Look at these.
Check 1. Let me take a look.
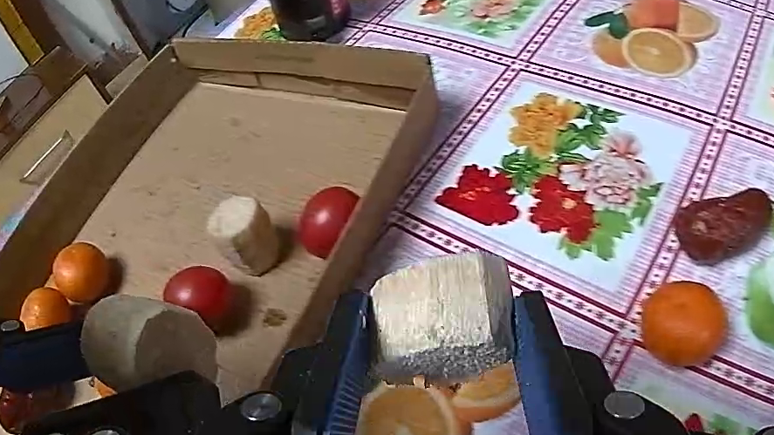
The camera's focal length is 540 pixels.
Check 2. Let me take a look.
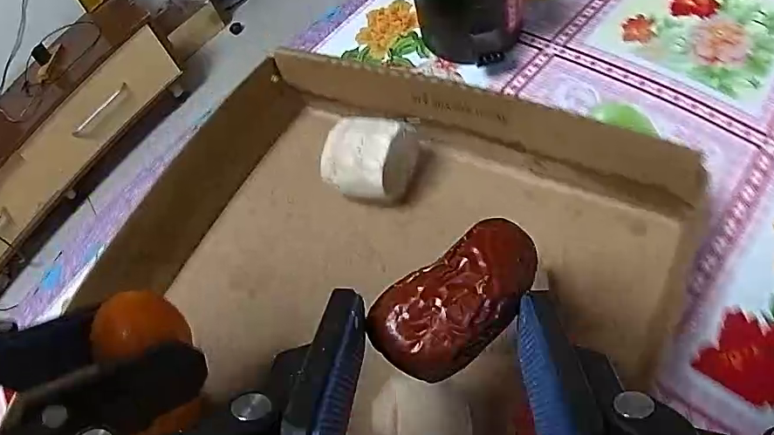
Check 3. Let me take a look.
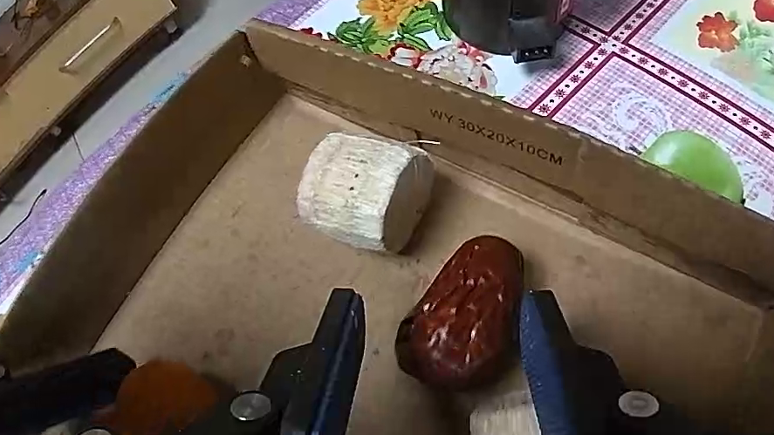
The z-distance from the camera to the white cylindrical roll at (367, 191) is 146 mm.
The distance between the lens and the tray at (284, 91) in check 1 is 332 mm.
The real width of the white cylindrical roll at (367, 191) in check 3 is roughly 38 mm.
